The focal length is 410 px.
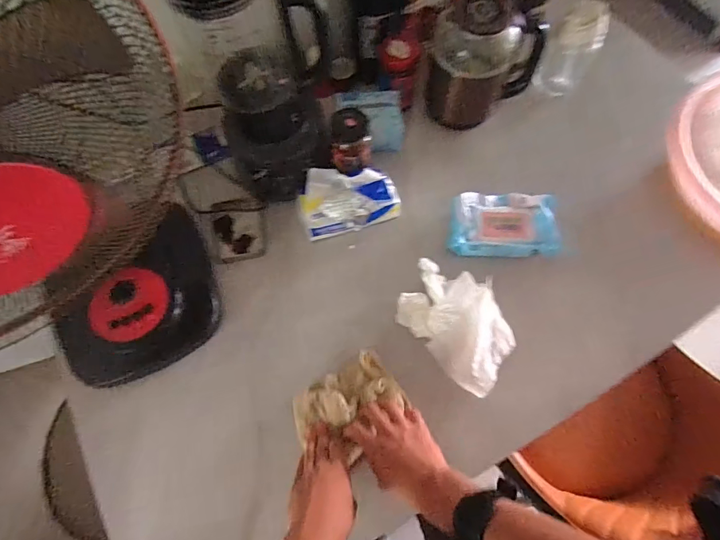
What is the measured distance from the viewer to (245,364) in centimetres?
63.7

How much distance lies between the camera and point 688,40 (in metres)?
1.92

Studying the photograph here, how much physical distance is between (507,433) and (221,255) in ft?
1.82

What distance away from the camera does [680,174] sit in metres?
0.66

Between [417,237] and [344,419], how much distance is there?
0.35 meters

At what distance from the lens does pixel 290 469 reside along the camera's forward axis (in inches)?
22.45

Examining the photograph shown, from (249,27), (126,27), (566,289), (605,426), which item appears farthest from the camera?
(605,426)

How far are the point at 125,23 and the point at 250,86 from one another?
20.3 centimetres

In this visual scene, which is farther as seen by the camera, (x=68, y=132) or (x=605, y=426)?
(x=605, y=426)

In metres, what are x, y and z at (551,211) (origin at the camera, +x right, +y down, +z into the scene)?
(0.324, -0.099, 0.689)

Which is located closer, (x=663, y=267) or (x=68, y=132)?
(x=68, y=132)

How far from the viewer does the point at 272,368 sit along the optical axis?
2.068 feet

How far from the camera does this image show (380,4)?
713 millimetres

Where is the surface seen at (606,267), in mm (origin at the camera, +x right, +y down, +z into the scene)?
(435, -4, 716)

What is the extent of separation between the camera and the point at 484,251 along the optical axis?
0.69 meters

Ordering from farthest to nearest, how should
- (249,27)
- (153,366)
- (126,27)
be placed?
(153,366) → (249,27) → (126,27)

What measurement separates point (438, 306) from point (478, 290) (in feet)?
0.21

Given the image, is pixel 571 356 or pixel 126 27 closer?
pixel 126 27

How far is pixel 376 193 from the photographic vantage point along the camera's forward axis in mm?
688

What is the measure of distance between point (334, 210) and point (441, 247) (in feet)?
0.70

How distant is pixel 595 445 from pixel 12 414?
120.9 cm

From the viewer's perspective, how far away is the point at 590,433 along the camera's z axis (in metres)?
0.93

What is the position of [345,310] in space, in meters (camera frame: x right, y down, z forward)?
(-0.024, 0.066, 0.664)
